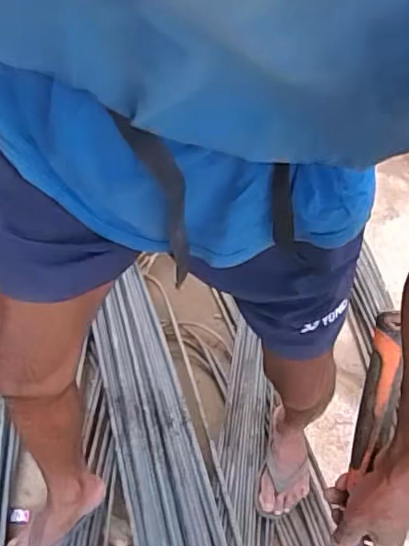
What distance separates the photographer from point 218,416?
1239 mm

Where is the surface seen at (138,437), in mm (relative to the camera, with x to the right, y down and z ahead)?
(-130, 334, 1110)

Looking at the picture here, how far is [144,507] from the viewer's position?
102.7 centimetres

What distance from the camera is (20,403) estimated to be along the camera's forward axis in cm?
81.3

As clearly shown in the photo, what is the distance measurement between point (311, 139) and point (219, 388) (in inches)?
38.46

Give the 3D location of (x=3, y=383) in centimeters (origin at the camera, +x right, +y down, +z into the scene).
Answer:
(-24.8, 14.5, 72.2)

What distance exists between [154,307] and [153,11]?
110.8 cm

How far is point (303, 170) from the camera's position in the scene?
513mm

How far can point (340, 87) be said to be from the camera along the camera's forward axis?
0.320 meters

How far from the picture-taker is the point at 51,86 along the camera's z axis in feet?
1.648

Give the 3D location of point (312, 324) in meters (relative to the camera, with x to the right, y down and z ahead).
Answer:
(0.127, 0.064, 0.649)

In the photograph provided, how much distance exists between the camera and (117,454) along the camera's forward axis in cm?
113.3

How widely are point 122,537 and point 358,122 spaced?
1012mm

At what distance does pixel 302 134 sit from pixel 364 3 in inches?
6.61

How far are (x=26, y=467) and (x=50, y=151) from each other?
2.908ft

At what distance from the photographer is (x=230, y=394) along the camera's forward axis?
1.308 meters

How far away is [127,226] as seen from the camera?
21.92 inches
